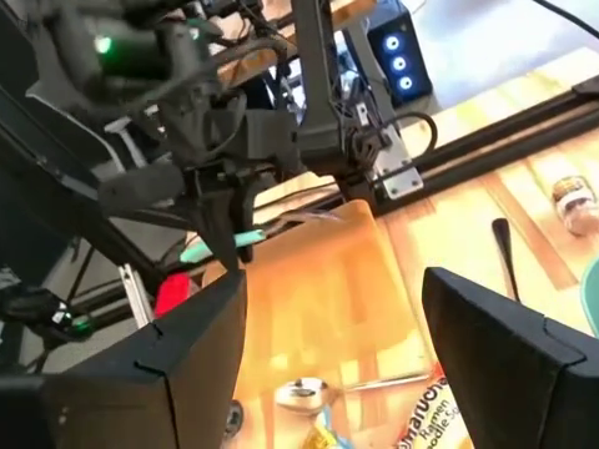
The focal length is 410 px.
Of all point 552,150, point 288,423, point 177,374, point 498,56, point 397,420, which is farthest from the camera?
point 498,56

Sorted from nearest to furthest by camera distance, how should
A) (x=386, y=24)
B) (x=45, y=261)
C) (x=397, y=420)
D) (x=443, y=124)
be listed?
(x=397, y=420), (x=443, y=124), (x=386, y=24), (x=45, y=261)

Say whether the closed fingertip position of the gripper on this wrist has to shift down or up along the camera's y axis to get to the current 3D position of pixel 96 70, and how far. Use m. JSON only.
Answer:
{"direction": "up", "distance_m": 0.117}

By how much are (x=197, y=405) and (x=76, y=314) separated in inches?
32.16

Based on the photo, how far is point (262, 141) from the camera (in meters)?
0.317

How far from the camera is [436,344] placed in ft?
0.354

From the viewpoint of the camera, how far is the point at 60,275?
2.943 metres

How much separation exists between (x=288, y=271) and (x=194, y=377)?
528 millimetres

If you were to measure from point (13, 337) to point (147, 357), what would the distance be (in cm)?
293.1

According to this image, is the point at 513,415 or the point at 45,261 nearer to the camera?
the point at 513,415

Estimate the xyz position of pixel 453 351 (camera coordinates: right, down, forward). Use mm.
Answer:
(38, 31, 99)

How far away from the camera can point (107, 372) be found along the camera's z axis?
0.059 metres

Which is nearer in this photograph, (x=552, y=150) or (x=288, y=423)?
(x=288, y=423)

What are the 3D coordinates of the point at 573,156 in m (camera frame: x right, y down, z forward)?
(0.348, -0.087, 0.508)

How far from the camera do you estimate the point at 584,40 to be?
206.5cm

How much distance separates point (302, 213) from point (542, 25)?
2.490m

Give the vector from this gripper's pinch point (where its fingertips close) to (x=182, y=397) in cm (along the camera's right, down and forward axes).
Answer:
(-3.1, 1.0, -4.3)

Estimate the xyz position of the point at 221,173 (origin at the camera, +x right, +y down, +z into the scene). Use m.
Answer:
(-0.063, -0.041, 0.329)

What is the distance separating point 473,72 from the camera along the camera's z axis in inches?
91.44

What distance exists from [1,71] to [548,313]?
3.590m

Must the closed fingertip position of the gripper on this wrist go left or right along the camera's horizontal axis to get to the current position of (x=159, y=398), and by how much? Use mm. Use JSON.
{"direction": "left", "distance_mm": 32}

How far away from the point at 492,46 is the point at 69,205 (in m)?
2.620

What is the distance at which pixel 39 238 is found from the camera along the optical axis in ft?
9.847

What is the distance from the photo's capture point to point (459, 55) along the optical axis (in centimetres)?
253.6

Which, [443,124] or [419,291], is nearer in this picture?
[419,291]

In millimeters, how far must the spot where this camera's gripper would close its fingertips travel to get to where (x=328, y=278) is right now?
455

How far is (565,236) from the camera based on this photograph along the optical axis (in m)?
0.441
